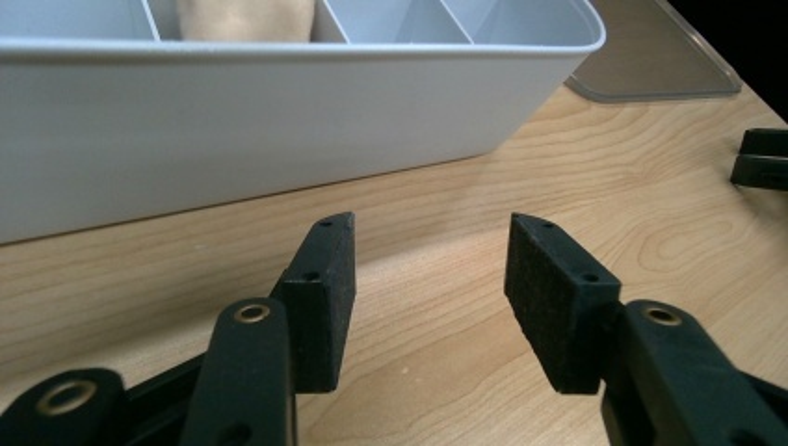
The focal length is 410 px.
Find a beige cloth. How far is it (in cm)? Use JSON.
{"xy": [253, 21], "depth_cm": 14.1}
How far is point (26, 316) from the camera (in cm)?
11.7
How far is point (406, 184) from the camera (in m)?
0.20
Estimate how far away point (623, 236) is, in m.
0.24
